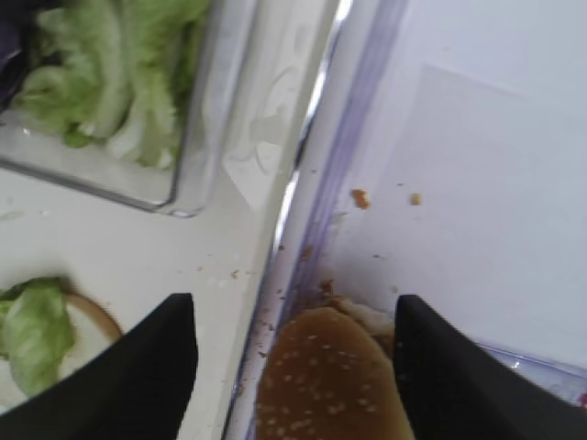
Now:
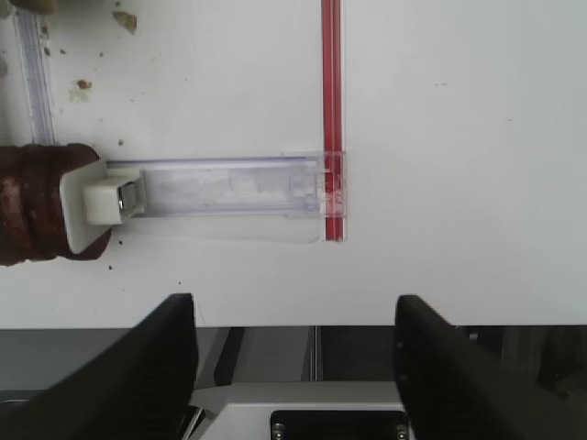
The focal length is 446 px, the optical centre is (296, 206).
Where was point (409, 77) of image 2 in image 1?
out of view
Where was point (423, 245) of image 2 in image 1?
out of view
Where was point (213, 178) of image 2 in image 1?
out of view
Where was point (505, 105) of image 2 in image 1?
out of view
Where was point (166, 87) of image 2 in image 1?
out of view
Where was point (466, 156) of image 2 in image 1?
out of view
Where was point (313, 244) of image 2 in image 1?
out of view
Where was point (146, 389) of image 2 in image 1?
on the gripper
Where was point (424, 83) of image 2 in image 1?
out of view
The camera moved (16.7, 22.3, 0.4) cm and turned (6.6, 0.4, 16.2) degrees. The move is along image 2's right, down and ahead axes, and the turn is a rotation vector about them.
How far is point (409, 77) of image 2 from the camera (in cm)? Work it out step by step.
Match in image 1: out of view, so can't triangulate
Depth ≈ 24.4 cm
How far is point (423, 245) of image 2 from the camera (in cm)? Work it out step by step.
Match in image 1: out of view, so can't triangulate
Depth ≈ 26.6 cm
